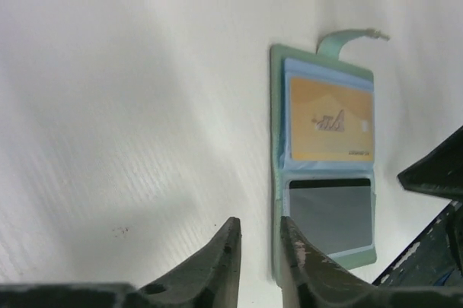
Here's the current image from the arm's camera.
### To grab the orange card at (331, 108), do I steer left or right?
Looks like right.

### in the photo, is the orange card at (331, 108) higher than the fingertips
Yes.

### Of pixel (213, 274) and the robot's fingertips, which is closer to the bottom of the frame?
Pixel (213, 274) is closer to the bottom edge than the robot's fingertips.

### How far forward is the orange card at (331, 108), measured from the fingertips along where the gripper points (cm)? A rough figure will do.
11 centimetres.

